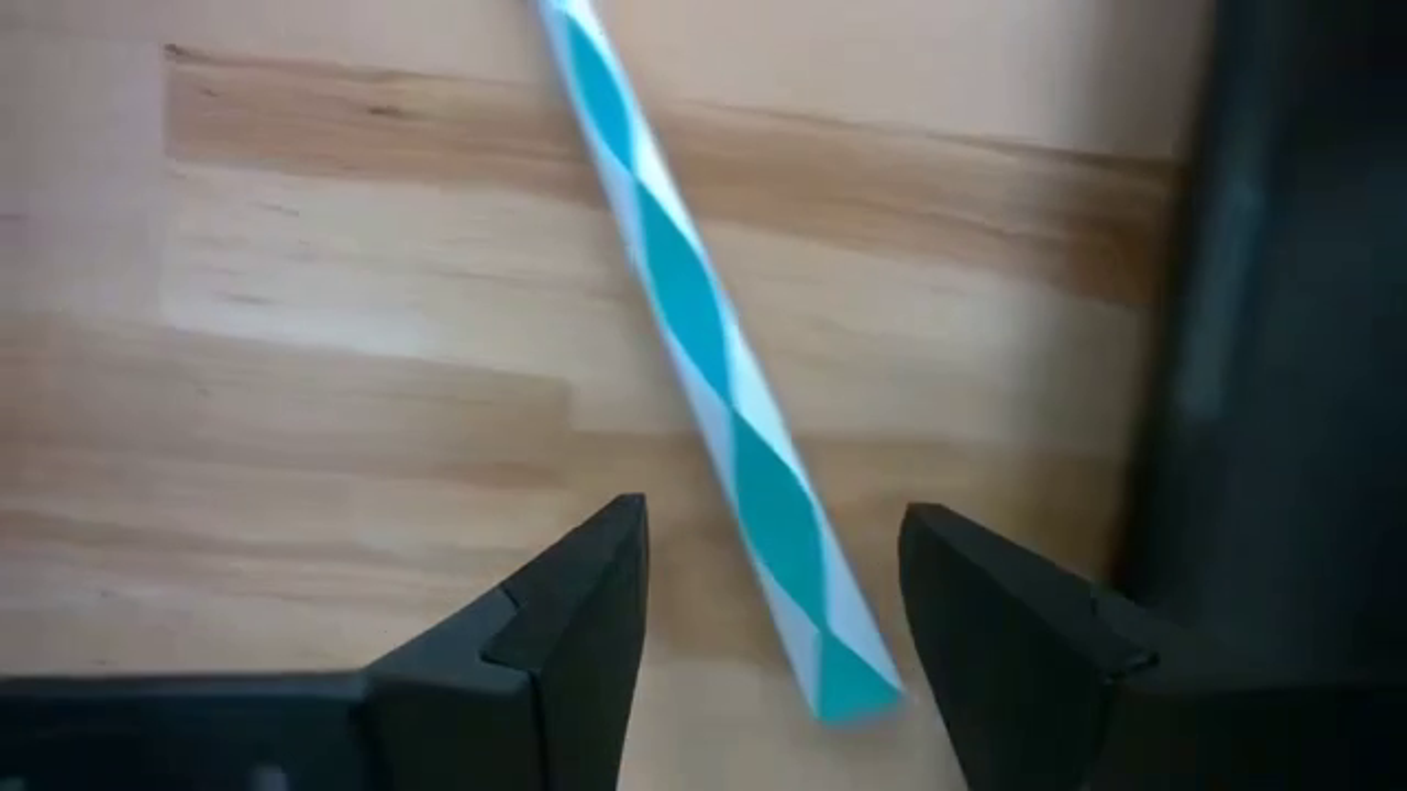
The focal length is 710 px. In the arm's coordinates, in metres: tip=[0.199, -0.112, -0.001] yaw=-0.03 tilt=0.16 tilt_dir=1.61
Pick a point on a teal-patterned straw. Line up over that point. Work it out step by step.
Teal-patterned straw: at (832, 640)
Going straight down, the gripper lands at: (775, 526)
Gap right in the picture ≈ 0.009 m
Gap up in the picture ≈ -0.017 m
Picture right, in the arm's axes = (cos(yaw), sin(yaw)) = (cos(-0.03), sin(-0.03)) = (1.000, -0.030)
Picture up, in the arm's axes = (-sin(yaw), cos(yaw)) = (0.030, 1.000)
Move = gap right × picture right + gap up × picture up = 0.009 × (1.000, -0.030) + (-0.017) × (0.030, 1.000) = (0.008, -0.017) m
New position = tip + move = (0.199, -0.112) + (0.008, -0.017) = (0.207, -0.129) m
Length of the move = √(0.008² + (-0.017)²) = 0.019 m
Lined up to begin with (within 0.02 m)? 0.019 < 0.02, so yes
